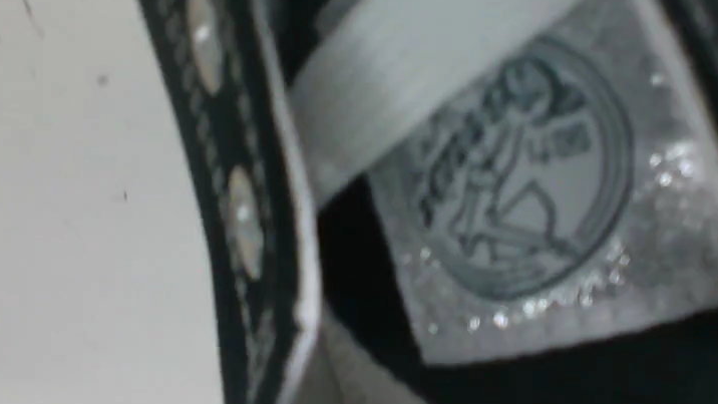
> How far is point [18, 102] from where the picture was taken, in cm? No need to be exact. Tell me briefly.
The range from the camera to point [18, 102] is 26 cm.
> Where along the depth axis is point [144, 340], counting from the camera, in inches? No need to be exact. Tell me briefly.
Seen from the camera, point [144, 340] lies at a depth of 11 in.
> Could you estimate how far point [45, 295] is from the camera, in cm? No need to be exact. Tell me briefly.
Point [45, 295] sits 27 cm from the camera.
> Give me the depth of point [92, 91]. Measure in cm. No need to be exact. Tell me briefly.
Along the camera's viewing axis, point [92, 91] is 26 cm out.
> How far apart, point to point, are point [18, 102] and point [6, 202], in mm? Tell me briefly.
Taking depth into account, point [18, 102] and point [6, 202] are 29 mm apart.
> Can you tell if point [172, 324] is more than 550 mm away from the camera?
no
